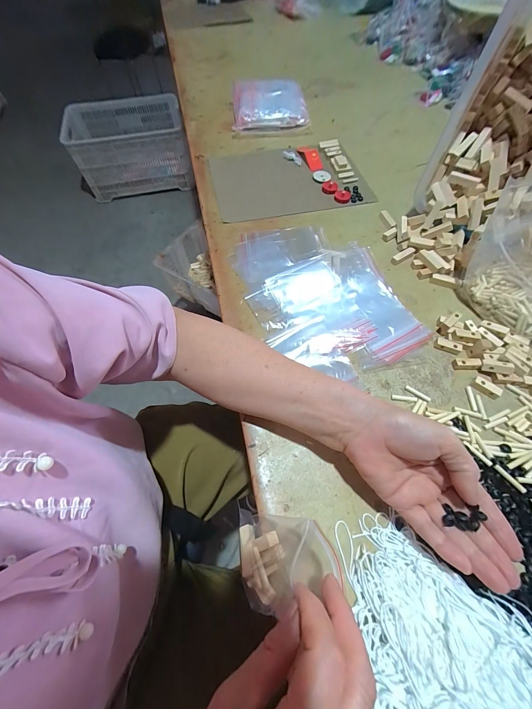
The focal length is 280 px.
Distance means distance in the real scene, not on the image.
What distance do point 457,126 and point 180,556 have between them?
744 millimetres

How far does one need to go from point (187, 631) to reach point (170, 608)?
0.036 metres

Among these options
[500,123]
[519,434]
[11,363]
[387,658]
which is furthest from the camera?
[500,123]

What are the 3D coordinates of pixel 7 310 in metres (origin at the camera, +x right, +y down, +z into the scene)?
(-0.169, -0.029, 0.181)

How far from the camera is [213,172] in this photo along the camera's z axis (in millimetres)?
558

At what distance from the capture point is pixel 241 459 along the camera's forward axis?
426mm

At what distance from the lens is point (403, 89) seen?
75.8 cm

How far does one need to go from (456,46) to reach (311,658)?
1184mm

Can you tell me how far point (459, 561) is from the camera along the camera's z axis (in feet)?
0.704

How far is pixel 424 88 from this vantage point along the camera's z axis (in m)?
0.737

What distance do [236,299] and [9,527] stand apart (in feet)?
1.037

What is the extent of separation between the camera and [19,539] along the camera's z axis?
17.5 cm

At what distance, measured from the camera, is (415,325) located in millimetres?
374

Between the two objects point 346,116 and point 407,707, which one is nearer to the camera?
point 407,707

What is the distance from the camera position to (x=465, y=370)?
0.346 metres

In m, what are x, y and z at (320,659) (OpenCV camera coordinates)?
(0.028, 0.154, 0.139)

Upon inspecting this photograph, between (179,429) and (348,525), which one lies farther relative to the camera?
(179,429)

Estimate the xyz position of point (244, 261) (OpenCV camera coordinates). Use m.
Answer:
(-0.034, -0.145, 0.433)

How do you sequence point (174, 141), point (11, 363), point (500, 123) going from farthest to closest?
point (174, 141)
point (500, 123)
point (11, 363)

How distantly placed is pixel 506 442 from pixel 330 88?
990 mm

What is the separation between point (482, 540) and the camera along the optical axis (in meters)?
0.224

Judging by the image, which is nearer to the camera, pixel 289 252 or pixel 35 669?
pixel 35 669

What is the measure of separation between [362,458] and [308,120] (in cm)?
74.3
